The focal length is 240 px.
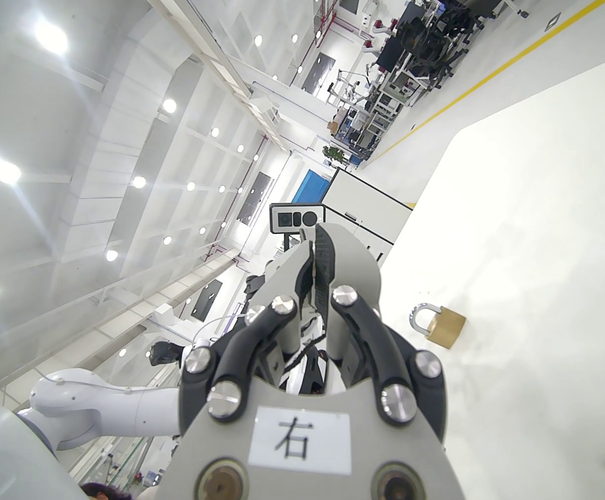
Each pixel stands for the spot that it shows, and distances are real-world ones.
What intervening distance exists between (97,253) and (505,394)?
15.238ft

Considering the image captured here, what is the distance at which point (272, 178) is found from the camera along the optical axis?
6.32m

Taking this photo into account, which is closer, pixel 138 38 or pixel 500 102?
pixel 500 102

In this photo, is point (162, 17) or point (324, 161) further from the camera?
point (324, 161)

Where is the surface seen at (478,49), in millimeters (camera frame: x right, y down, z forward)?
(2219, -2509, 2631)

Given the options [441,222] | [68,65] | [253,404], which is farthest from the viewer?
[68,65]

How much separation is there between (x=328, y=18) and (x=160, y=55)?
193.17 inches

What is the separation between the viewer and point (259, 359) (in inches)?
2.86

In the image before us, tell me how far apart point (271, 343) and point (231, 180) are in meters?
6.53

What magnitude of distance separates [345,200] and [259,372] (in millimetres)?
2301

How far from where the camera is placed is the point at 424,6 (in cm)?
322.5

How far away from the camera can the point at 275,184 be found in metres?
6.34

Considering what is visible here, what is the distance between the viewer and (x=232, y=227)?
6455mm

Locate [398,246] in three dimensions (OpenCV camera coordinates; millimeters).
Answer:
(226, -12, 546)

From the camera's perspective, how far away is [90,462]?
341.8cm

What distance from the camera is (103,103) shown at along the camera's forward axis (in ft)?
8.45

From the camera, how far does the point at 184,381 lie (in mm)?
66
